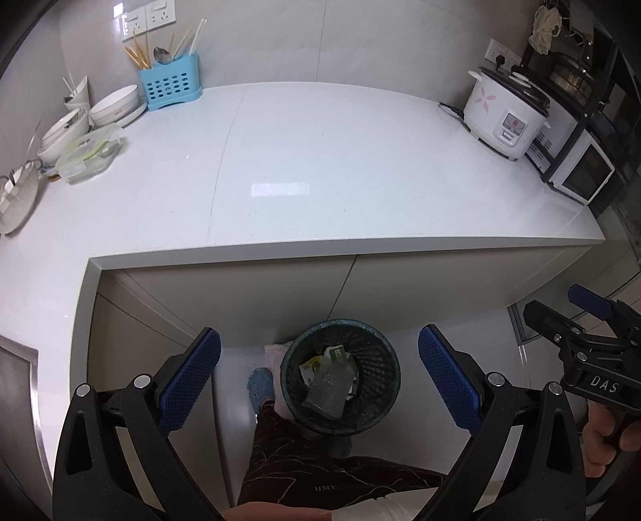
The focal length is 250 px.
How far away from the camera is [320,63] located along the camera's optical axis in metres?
0.511

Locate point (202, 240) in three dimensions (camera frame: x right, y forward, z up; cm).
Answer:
(-14.1, 27.8, 2.9)

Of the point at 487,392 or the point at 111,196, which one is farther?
the point at 111,196

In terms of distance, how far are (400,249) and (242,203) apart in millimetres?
226

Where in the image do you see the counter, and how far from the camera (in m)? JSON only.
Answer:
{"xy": [320, 160], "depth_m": 0.370}

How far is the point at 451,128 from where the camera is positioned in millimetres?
528

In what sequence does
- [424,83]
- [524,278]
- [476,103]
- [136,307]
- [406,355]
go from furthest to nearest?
[406,355] → [524,278] → [424,83] → [476,103] → [136,307]

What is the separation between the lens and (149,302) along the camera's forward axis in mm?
441

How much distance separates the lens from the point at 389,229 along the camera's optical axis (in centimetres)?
31.4

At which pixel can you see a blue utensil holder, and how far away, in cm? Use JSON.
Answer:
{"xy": [170, 81], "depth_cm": 40.7}

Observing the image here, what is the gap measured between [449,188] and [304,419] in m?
0.551

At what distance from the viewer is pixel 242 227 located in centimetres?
29.2

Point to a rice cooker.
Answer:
(505, 114)

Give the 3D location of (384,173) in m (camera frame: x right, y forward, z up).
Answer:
(0.108, 0.372, 0.147)

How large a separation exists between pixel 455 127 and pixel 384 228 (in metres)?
0.505

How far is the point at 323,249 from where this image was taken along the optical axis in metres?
0.312

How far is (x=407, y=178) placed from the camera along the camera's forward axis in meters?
0.375

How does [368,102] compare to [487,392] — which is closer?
[487,392]

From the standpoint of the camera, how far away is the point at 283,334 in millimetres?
748

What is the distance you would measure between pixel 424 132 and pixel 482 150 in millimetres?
192
